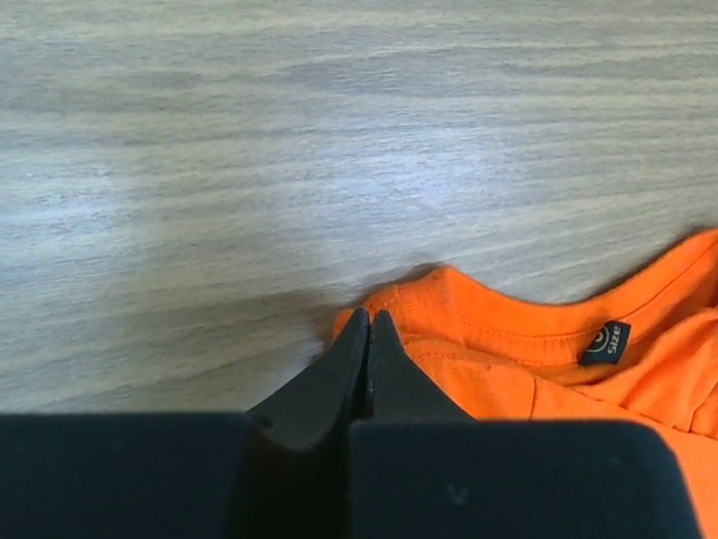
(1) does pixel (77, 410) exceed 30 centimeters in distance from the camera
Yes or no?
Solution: No
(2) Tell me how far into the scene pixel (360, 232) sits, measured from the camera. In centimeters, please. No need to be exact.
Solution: 17 centimeters
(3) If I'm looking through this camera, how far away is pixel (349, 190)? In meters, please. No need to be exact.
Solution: 0.17 meters
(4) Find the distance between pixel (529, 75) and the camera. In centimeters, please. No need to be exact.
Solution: 18 centimeters
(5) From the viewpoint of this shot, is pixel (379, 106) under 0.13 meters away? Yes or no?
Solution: No
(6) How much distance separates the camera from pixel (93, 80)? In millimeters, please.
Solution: 144 millimeters
